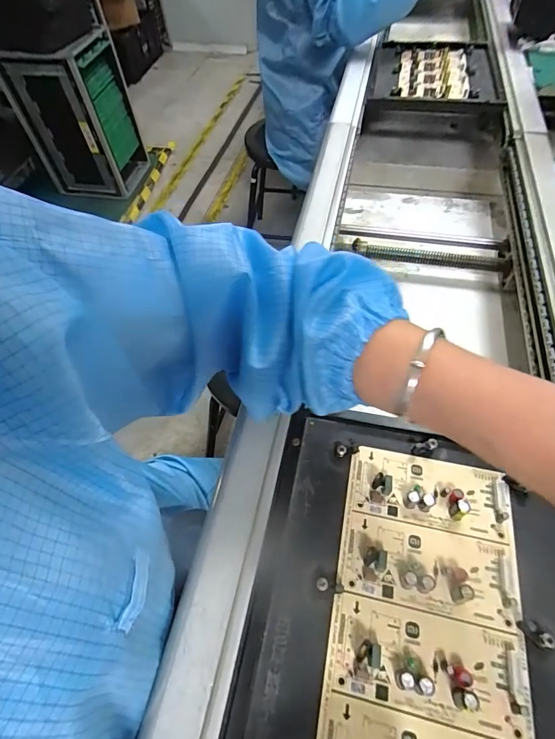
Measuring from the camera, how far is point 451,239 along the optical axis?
58.4cm

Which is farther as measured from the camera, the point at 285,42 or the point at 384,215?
the point at 285,42

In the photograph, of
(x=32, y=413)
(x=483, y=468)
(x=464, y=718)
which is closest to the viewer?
(x=32, y=413)

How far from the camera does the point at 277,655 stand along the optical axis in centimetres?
26.0

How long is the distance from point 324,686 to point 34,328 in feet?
0.897

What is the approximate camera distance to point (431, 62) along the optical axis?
2.512ft

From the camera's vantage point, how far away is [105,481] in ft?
0.634

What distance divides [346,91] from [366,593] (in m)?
0.868

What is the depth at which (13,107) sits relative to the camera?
4.626ft

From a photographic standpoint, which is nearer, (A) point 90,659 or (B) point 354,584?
(A) point 90,659

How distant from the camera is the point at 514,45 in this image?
0.794 meters

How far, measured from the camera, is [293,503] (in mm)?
313

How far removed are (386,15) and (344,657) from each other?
109.0cm

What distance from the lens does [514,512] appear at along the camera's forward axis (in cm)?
30.1

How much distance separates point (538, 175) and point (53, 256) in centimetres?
61.4

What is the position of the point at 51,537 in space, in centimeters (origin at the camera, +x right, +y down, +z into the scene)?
(-10.0, 7.4, 17.0)

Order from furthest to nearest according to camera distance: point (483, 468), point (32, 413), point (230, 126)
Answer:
point (230, 126), point (483, 468), point (32, 413)

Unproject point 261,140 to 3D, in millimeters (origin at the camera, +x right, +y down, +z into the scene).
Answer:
(-49, -718, 1198)

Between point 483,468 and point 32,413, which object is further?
point 483,468

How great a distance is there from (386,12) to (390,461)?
946 mm

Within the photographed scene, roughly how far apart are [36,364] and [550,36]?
111.0 cm

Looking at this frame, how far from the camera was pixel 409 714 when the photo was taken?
0.240 meters

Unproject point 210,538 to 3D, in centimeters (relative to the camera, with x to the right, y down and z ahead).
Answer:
(-5.1, 12.9, 29.5)
